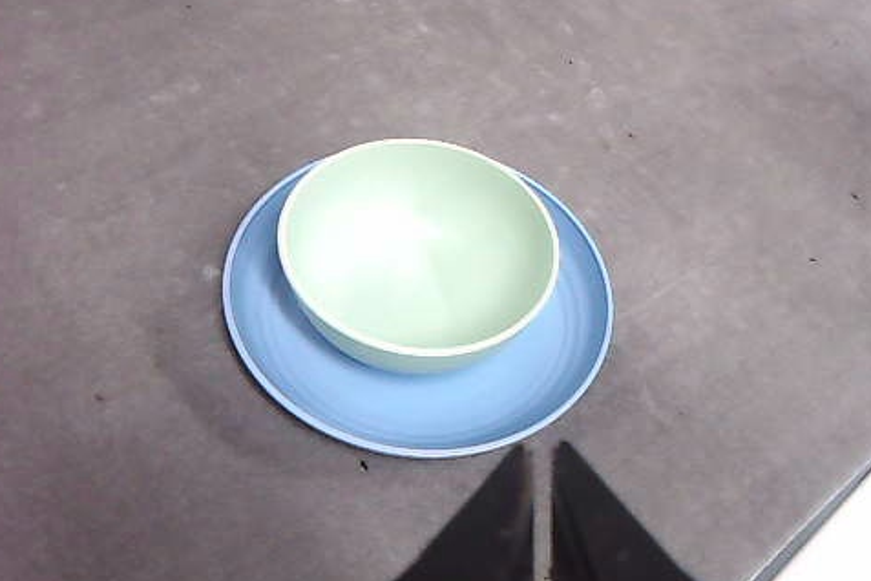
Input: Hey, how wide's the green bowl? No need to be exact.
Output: 13 cm
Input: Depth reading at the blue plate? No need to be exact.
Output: 41 cm
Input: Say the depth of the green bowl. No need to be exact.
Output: 46 cm
